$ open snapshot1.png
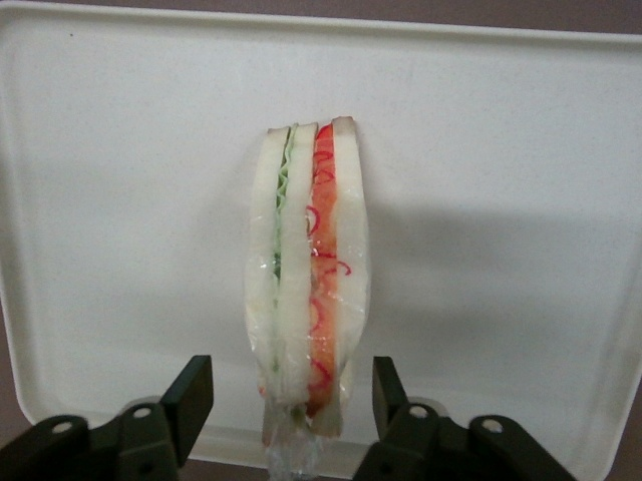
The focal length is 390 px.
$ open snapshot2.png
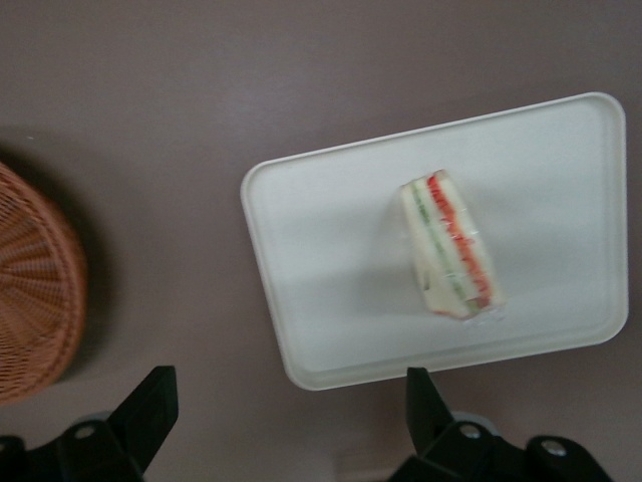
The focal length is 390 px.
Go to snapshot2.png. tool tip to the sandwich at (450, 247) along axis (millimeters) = 189
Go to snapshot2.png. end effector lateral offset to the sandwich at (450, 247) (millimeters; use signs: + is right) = 127
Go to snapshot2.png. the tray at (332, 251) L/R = right
